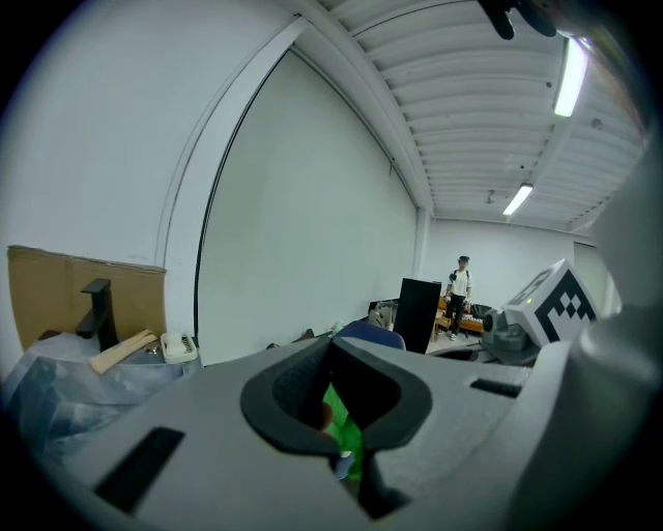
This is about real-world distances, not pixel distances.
Between the point at (x=326, y=286) and the point at (x=222, y=327), the distance is 28.8 inches.
Taking depth into account, the point at (x=454, y=191) and the point at (x=463, y=231) are 50.8 inches apart.
As for the point at (x=463, y=231) and the point at (x=454, y=191), the farther away is the point at (x=463, y=231).
From where the picture was taken, the point at (x=326, y=286) is about 45.4 inches away.
The depth offset of the point at (x=401, y=205) relative to the point at (x=336, y=139) is 51.1 inches.
Relative to the camera, the point at (x=200, y=340) sits at a depth of 21.1 inches.
The estimated distance from the point at (x=200, y=340) to the point at (x=401, y=205) is 110.1 inches.
The depth at the point at (x=222, y=327) is 24.2 inches.
